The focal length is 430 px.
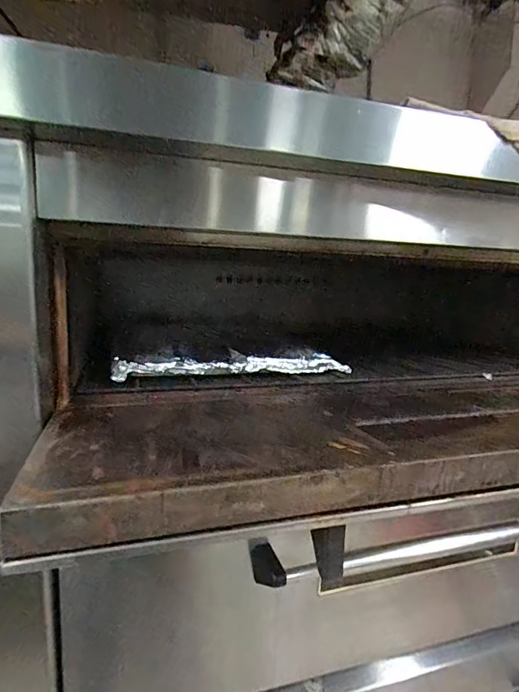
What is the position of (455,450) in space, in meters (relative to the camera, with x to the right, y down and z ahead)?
(0.235, 0.125, 0.510)

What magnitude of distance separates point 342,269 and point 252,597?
2.402 feet

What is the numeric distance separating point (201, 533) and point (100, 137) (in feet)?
2.461

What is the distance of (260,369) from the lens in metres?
0.856

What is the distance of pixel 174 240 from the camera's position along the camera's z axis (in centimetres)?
78.2

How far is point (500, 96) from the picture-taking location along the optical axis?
2.079m

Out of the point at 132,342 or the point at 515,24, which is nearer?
the point at 132,342

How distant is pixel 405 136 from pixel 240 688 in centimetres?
144.4

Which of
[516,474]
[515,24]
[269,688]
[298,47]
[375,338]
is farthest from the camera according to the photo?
[515,24]

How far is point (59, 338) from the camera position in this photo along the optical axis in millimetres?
649

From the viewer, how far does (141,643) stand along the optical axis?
2.395 ft

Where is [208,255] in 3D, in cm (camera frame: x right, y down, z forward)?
(-10.5, -18.3, 86.6)

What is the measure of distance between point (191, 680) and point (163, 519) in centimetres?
56.1

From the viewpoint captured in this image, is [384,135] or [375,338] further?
[384,135]

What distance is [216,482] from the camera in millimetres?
405

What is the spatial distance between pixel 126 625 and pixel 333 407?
0.511 m

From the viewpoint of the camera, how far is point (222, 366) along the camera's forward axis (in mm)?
843

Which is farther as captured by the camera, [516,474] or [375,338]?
[375,338]

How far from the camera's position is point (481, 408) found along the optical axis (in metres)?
0.702

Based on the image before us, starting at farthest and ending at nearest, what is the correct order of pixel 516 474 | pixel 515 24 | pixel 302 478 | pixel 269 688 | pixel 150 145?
pixel 515 24
pixel 150 145
pixel 269 688
pixel 516 474
pixel 302 478

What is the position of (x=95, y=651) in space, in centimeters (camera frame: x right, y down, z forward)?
(-27.1, 50.3, 70.0)

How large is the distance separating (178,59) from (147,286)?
1.167 m

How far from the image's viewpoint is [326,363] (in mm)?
924
